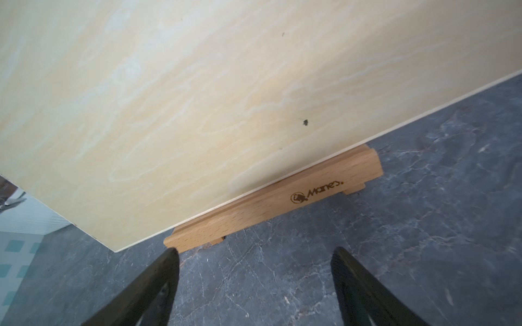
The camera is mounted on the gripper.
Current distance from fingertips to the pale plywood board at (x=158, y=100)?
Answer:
12.0 centimeters
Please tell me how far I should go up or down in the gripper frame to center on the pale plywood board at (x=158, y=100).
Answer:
up: 6.5 centimeters
